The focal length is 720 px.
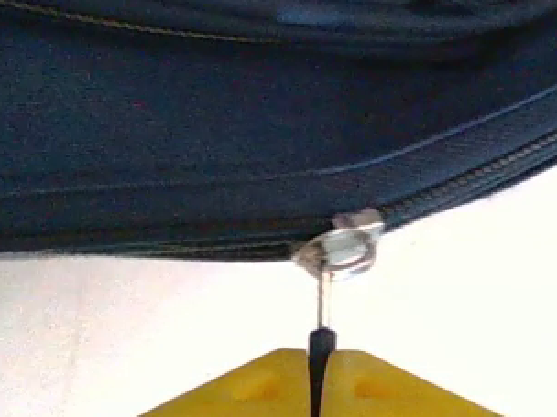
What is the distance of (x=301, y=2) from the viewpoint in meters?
0.105

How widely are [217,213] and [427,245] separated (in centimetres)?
11.0

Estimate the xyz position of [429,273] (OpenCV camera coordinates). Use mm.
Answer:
(42, 18, 200)

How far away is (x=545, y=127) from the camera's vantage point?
0.112 m

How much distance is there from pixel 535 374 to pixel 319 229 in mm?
148

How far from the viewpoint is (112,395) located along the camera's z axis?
6.49 inches

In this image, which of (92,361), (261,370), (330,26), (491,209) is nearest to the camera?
(261,370)

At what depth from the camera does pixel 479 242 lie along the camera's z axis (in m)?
0.207

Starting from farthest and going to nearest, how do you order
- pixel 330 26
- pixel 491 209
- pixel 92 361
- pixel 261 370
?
pixel 491 209, pixel 92 361, pixel 330 26, pixel 261 370

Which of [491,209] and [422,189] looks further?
[491,209]

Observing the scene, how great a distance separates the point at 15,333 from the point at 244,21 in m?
0.088

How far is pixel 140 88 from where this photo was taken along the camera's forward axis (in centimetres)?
10.9

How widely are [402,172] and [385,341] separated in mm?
101

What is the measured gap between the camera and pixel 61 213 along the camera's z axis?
0.328 ft

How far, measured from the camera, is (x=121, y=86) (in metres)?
0.109

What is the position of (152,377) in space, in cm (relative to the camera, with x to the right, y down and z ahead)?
(-2.8, 3.7, 16.8)

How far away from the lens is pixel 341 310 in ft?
0.620

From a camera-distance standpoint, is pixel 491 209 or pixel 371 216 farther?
pixel 491 209

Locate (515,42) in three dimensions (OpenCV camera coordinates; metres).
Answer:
(0.042, -0.029, 0.123)

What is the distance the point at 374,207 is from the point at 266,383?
3.1cm

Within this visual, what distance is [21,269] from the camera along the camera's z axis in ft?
0.504

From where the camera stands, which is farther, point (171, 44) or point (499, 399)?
point (499, 399)

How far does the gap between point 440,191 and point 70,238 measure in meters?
0.054
